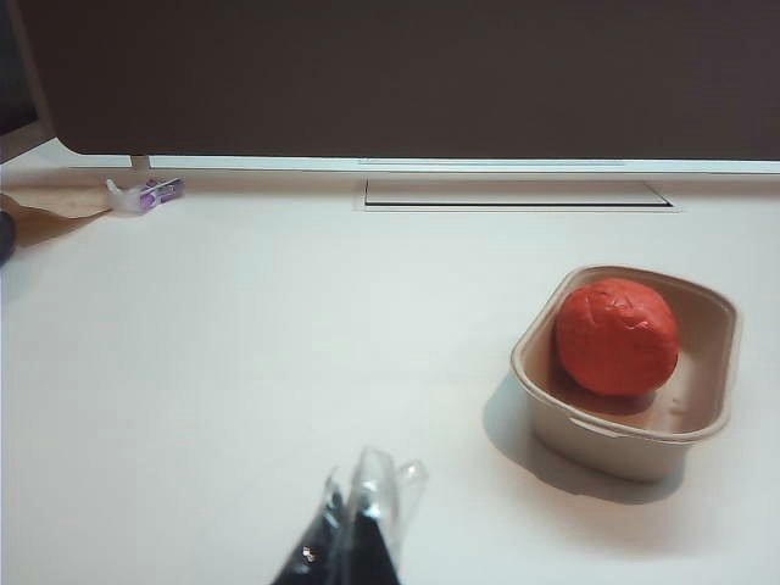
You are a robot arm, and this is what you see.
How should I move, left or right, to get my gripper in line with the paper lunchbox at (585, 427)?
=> right
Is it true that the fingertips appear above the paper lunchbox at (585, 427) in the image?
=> no
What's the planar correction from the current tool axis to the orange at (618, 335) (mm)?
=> 134 right and 99 down
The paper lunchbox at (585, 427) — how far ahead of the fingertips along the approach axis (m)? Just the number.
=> 0.143
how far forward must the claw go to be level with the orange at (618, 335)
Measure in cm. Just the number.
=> 20.8
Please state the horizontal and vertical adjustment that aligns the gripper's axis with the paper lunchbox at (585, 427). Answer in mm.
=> 99 right and 110 down
